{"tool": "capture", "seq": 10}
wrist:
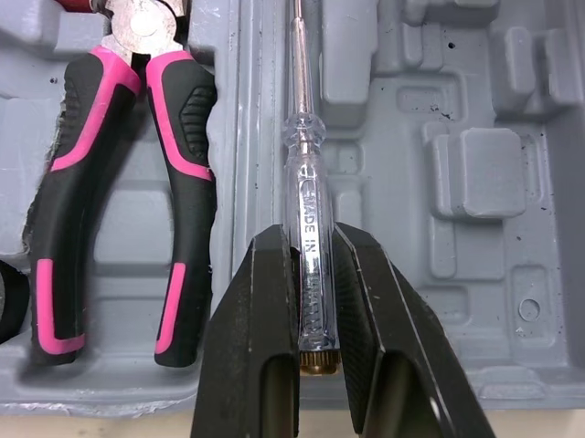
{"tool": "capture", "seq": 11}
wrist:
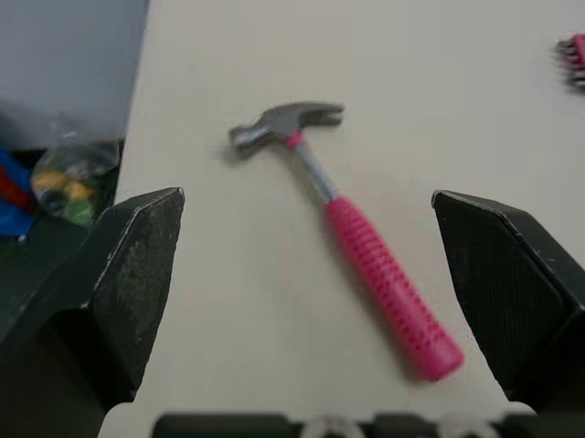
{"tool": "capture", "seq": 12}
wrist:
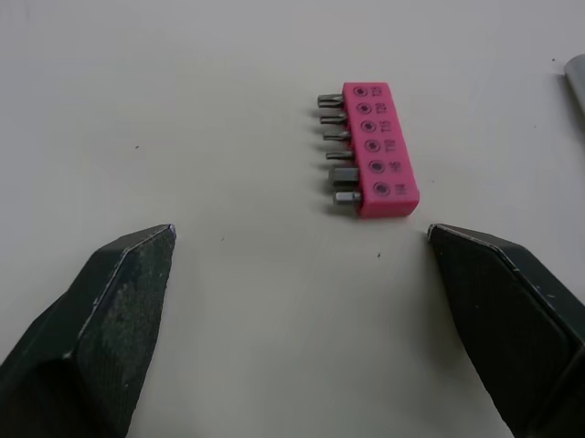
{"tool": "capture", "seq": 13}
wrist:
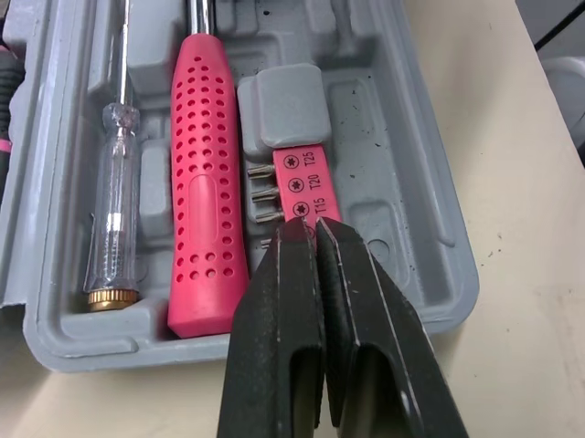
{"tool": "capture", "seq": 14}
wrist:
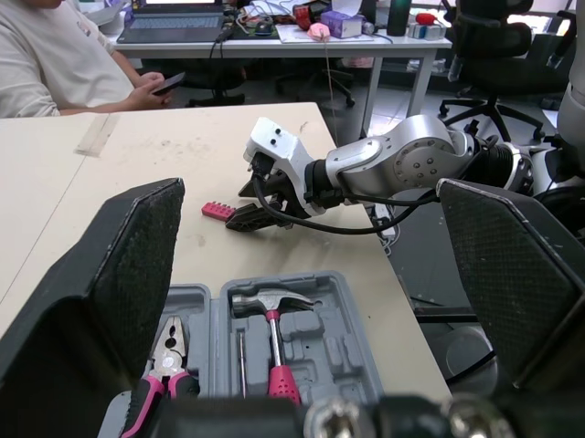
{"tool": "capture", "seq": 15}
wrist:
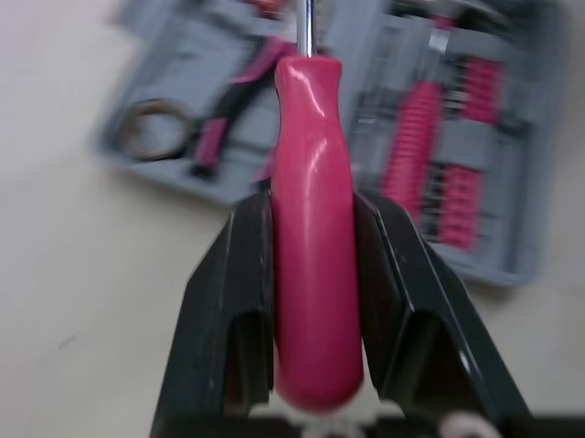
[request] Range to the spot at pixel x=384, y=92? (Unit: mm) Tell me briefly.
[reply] About 234 millimetres from the camera.
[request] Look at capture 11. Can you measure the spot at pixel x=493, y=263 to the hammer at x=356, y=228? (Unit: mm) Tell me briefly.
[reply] Looks like 127 millimetres.
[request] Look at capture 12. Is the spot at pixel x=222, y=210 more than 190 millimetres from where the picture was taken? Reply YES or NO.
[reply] NO.
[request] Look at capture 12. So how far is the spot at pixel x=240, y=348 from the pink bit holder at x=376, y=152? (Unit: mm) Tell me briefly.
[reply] roughly 70 millimetres
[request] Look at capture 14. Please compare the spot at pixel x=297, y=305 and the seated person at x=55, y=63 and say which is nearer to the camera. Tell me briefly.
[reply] The spot at pixel x=297, y=305 is closer to the camera.
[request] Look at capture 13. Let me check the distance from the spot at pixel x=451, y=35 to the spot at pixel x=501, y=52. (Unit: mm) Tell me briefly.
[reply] I'd say 21 millimetres.
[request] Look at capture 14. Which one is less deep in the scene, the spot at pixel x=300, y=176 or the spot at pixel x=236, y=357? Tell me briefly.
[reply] Should be the spot at pixel x=236, y=357.
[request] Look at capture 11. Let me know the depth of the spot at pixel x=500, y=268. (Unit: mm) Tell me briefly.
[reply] Approximately 70 millimetres.
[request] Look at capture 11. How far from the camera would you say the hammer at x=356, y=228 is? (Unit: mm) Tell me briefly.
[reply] Somewhere near 199 millimetres.
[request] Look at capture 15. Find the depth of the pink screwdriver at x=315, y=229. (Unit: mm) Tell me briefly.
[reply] I'd say 77 millimetres.
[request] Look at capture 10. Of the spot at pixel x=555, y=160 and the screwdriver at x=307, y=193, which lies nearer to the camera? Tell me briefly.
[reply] The screwdriver at x=307, y=193, I think.
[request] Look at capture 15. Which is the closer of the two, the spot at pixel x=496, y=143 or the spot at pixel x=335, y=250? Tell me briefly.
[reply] the spot at pixel x=335, y=250
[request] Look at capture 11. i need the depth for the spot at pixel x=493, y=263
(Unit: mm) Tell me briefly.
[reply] Around 72 millimetres.
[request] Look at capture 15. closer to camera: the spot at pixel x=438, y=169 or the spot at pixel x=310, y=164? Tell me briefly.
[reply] The spot at pixel x=310, y=164 is closer to the camera.
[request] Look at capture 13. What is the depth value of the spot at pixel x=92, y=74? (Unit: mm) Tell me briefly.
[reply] 123 millimetres, roughly.
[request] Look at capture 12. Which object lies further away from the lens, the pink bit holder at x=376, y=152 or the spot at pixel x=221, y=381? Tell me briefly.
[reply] It's the pink bit holder at x=376, y=152.
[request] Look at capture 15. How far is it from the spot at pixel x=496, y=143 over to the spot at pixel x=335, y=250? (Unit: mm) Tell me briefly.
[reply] I get 192 millimetres.
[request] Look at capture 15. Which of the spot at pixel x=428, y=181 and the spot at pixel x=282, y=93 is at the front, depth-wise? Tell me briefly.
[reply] The spot at pixel x=282, y=93 is closest.
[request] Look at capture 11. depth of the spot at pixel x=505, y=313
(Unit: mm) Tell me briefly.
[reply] Maybe 69 millimetres.
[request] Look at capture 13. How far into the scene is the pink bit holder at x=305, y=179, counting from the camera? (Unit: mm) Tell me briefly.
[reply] 112 millimetres, roughly.
